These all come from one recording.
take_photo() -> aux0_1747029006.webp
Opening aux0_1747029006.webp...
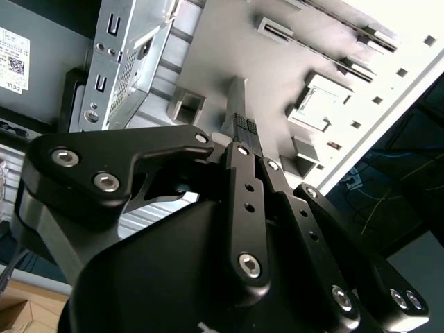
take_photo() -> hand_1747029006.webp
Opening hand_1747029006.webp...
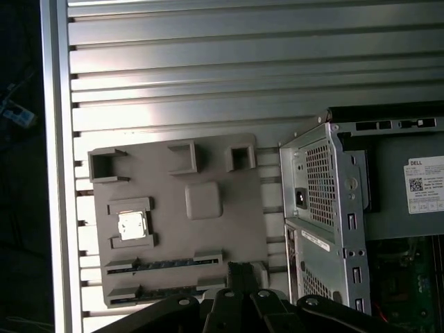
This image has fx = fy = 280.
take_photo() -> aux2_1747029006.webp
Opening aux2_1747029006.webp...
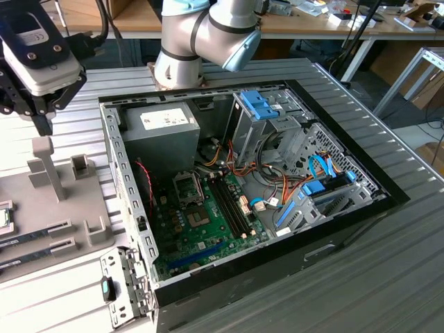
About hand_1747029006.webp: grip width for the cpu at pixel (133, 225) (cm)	4
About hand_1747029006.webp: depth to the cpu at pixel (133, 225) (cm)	34
